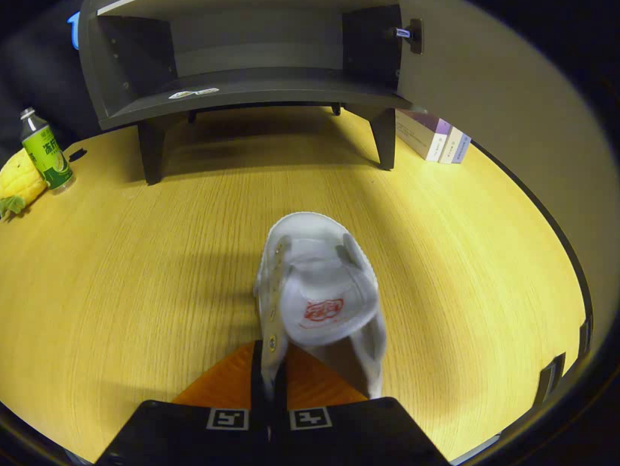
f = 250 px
how much farther is pixel x=109, y=198 compared to the wooden table at x=121, y=262
Answer: 62 millimetres
Tell me the distance between the camera and pixel x=397, y=296.
Answer: 206 millimetres
What distance separates pixel x=259, y=144 from the wooden table at x=121, y=262?
Answer: 273 millimetres
From the camera's point of view, is pixel x=259, y=144 or pixel x=94, y=239 farther away?
Answer: Pixel x=259, y=144
